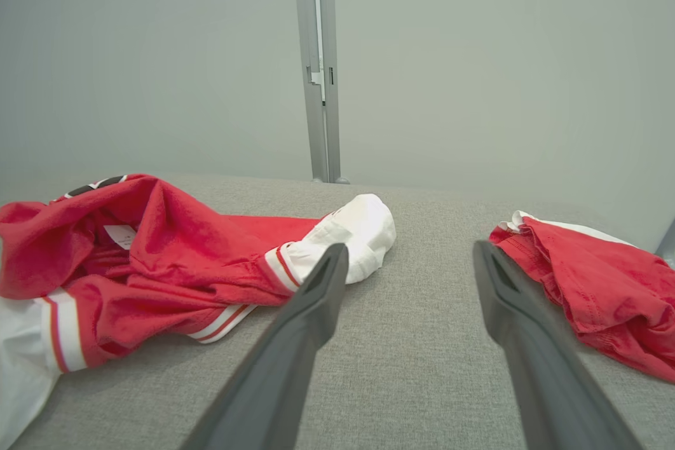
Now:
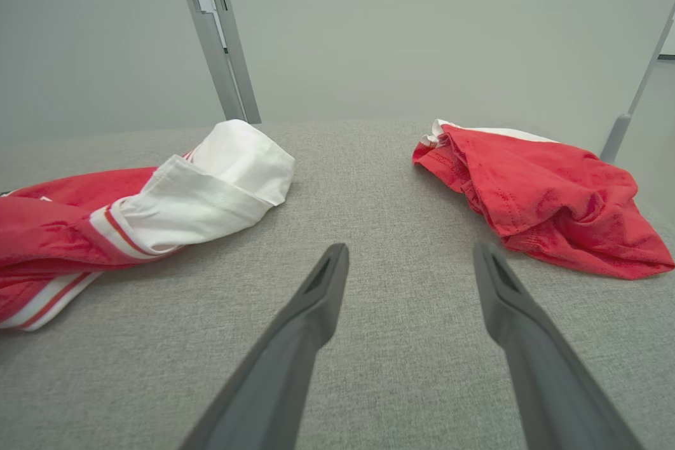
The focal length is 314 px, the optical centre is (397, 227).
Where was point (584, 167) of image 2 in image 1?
[654, 272]
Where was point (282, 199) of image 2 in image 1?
[382, 263]
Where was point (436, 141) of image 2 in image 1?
[516, 230]
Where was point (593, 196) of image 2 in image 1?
[668, 308]
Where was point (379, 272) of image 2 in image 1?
[464, 346]
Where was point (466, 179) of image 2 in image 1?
[546, 271]
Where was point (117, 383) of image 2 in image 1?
hidden
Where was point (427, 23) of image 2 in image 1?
[500, 110]
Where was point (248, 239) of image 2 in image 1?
[353, 295]
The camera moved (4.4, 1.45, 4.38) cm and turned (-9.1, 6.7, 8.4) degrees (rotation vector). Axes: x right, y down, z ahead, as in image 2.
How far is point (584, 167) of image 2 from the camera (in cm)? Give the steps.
Match in image 1: (654, 272)
Lens distortion: too large to triangulate
Depth ≈ 27.6 cm
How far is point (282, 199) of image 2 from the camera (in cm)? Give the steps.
Match in image 1: (382, 263)
Lens distortion: small
With the camera's turn undone = (382, 263) rotated by (9.1, -6.7, -8.4) degrees = (347, 218)
Shift in x = 347 - 282 = 65 px
Pixels from centre = 347 - 397 = -50 px
Depth = (focal length × move right - pixels from centre × move ahead) / shift = (314 × 4.4 - (-50) × 4.38) / 65 = (1381.6 - (-219)) / 65 = 1600.6 / 65 = 24.6 cm
